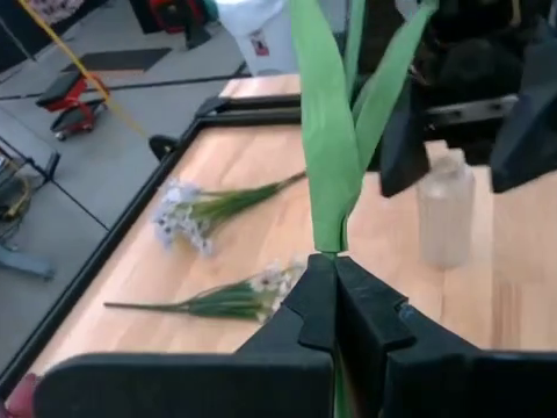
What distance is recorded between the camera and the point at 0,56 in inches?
177.66

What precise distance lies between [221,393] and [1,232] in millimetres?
2897

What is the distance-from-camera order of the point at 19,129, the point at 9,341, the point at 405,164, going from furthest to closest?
1. the point at 19,129
2. the point at 9,341
3. the point at 405,164

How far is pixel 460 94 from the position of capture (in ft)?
0.67

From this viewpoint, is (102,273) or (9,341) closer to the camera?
(102,273)

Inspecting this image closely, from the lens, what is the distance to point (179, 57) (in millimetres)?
3465

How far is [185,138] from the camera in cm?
74.1

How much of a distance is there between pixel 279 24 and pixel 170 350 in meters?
2.21

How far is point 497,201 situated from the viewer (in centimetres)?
44.9

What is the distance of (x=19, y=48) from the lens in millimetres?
4640

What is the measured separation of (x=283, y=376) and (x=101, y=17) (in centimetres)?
633.8

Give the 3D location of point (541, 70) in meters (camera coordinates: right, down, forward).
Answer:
(0.113, -0.060, 0.156)

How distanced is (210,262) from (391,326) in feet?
1.57

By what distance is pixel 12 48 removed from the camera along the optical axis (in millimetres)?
4590

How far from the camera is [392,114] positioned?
192mm

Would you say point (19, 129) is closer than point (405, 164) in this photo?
No

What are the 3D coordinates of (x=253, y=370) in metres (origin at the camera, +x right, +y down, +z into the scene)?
(-0.002, 0.015, 0.035)
